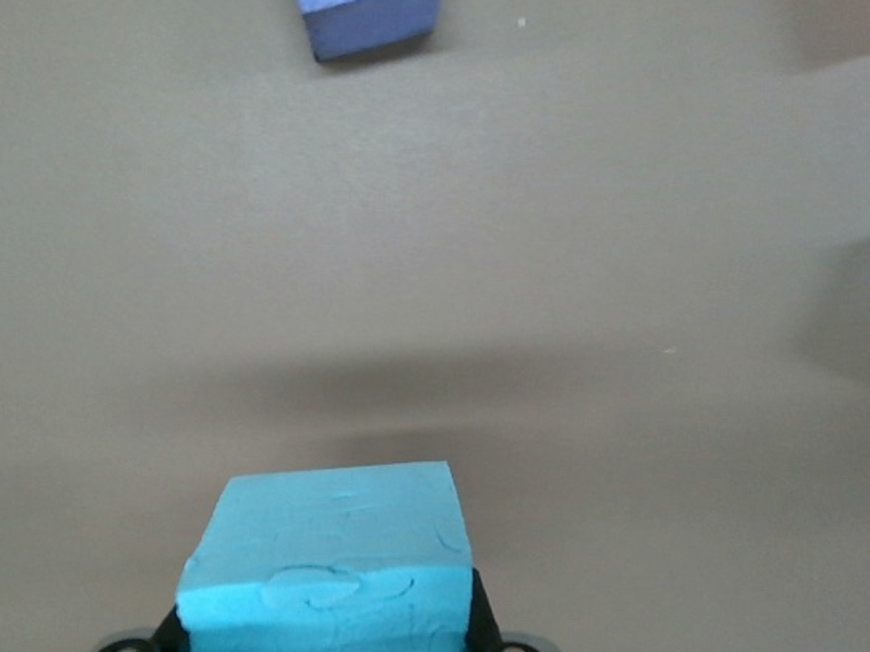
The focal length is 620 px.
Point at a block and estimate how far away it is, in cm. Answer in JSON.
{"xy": [326, 591], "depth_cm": 11.7}
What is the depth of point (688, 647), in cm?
35.4
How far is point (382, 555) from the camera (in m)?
0.124
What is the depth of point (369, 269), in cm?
31.3
